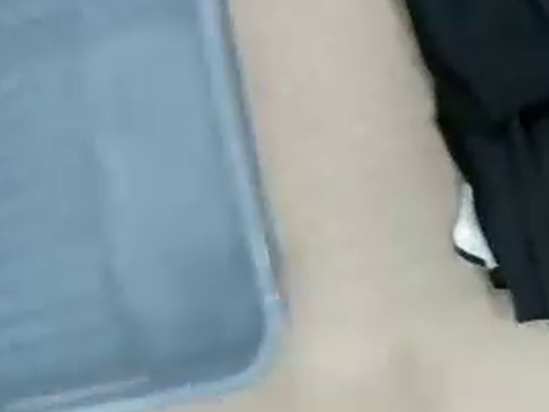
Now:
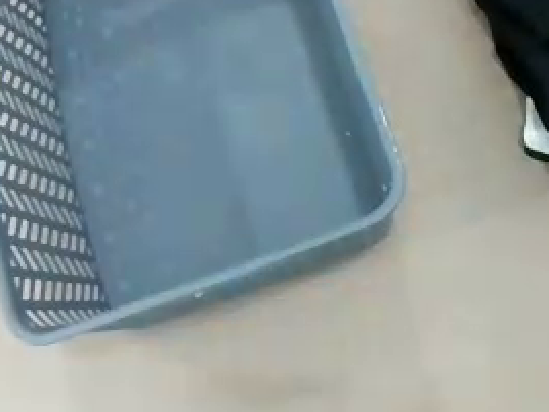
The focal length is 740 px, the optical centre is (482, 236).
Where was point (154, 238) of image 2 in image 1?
[14, 294]
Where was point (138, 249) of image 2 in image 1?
out of view
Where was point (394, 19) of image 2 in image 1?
[316, 59]
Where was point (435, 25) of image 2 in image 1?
[365, 73]
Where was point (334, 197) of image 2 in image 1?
[217, 278]
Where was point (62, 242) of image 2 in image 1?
out of view
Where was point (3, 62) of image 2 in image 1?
out of view
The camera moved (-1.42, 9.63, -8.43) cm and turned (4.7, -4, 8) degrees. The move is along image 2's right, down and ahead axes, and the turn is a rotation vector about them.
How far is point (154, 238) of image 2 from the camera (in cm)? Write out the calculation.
Match in image 1: (14, 294)
Lens distortion: too large to triangulate
Depth by eye ≈ 45.7 cm
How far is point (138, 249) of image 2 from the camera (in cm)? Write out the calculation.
Match in image 1: out of view, so can't triangulate
Depth by eye ≈ 45.6 cm
